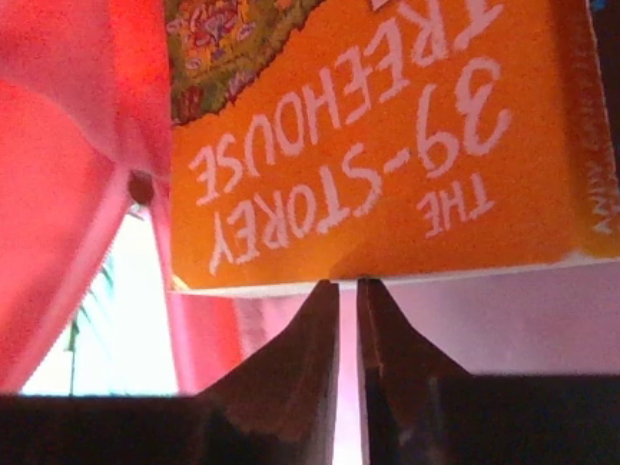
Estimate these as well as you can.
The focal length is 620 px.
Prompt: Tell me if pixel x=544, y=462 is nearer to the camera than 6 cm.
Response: yes

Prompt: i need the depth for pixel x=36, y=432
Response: Somewhere near 3.5 cm.

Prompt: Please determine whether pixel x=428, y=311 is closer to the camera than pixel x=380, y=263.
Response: no

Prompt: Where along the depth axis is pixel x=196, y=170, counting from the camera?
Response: Depth: 16.6 cm.

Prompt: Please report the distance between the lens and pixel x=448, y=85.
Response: 11.0 cm, roughly.

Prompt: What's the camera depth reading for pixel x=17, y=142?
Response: The camera is 21.9 cm from pixel x=17, y=142.

